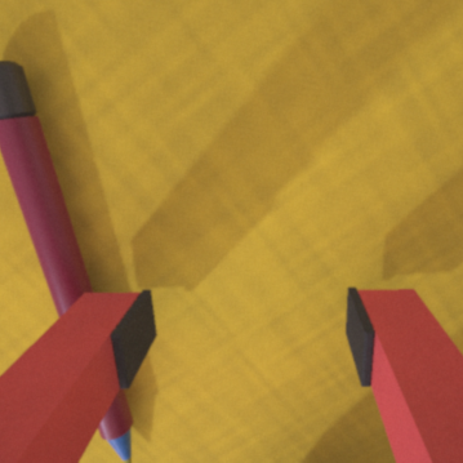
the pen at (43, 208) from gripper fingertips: 0.053 m.
